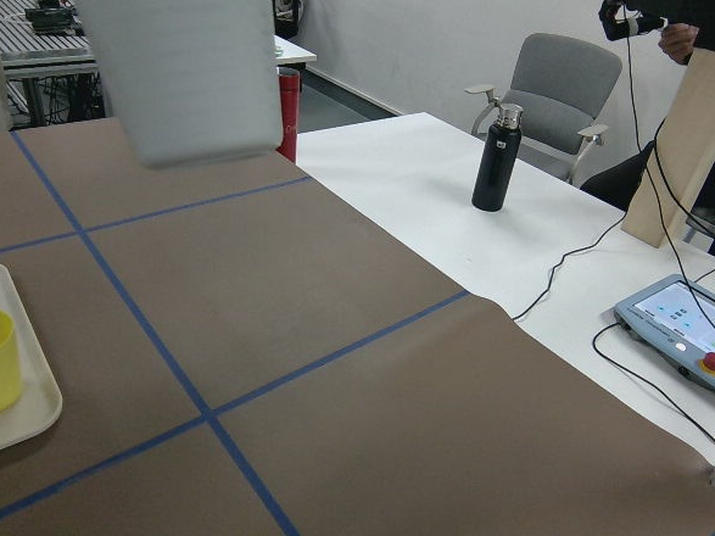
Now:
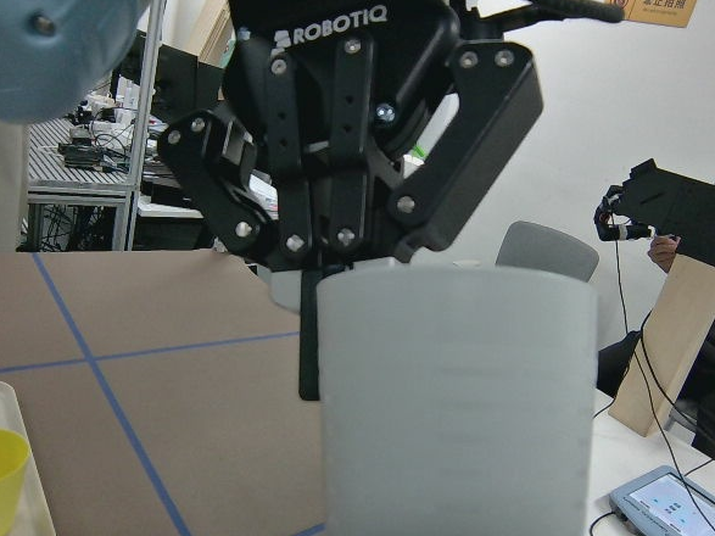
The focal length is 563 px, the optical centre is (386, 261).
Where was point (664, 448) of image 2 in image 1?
[673, 257]
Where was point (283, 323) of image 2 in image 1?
[278, 174]
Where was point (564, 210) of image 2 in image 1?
[584, 14]
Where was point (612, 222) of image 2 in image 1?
[620, 16]
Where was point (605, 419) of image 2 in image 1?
[617, 234]
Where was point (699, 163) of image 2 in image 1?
out of view
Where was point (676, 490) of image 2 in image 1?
[684, 296]
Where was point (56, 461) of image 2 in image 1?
[57, 330]
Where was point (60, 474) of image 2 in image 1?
[62, 342]
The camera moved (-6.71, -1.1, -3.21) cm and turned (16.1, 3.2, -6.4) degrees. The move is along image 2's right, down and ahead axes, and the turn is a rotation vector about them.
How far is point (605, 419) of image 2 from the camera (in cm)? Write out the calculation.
Match in image 1: (617, 234)
Lens distortion: small
Without the rotation = (617, 234) rotated by (-16.1, -3.2, 6.4) degrees = (580, 418)
Shift in x = 580 − 605 = -25 px
Pixels from centre = 580 − 386 = 194 px
Depth = (focal length × move right − pixels from centre × move ahead) ÷ shift = (563 × (-6.71) − 194 × (-3.21)) ÷ (-25) = (-3777.73 − (-622.74)) ÷ (-25) = -3154.99 ÷ (-25) = 126.2 cm
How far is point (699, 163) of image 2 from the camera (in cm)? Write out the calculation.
Match in image 1: out of view, so can't triangulate
Estimated depth ≈ 235.9 cm
